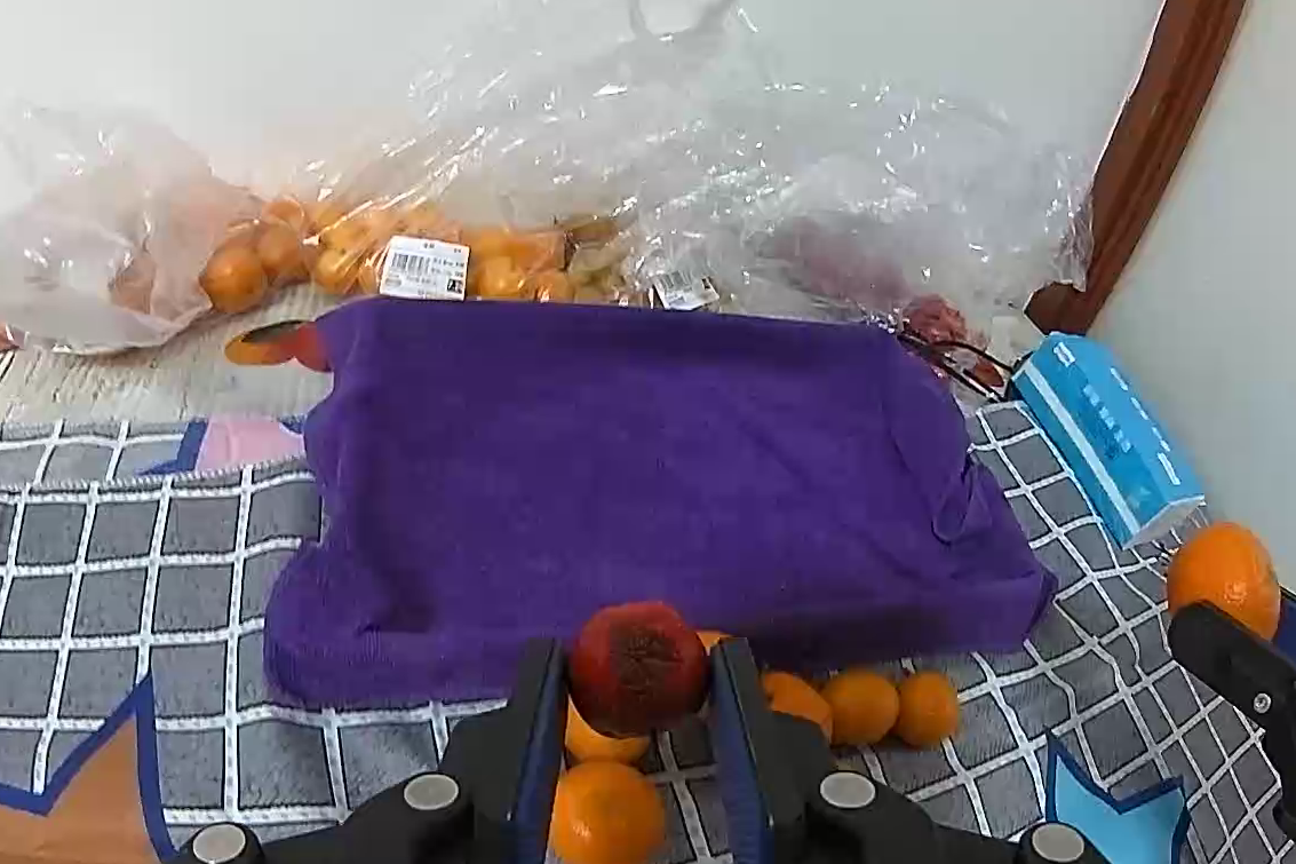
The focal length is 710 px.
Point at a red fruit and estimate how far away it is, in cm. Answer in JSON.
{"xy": [636, 658], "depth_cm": 10.8}
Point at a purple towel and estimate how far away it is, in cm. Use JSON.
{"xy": [516, 467], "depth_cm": 33.7}
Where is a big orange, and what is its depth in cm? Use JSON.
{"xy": [1221, 565], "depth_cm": 14.1}
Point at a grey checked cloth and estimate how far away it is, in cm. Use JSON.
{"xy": [39, 571], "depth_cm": 23.4}
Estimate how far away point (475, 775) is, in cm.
7.8
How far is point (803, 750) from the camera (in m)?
0.083
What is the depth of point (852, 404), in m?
0.431
